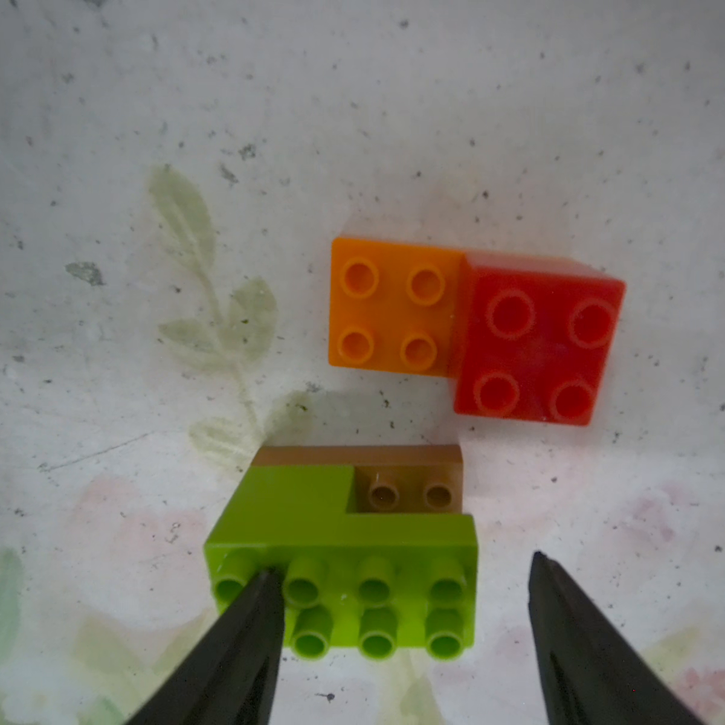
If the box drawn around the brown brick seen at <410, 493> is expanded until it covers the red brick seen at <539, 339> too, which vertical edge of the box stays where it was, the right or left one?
left
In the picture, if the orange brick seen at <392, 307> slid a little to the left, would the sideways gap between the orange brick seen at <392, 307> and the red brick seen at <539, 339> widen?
yes
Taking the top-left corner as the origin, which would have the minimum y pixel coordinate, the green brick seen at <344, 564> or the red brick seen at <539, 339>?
the red brick
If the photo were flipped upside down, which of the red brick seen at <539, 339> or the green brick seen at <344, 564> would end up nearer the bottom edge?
the red brick
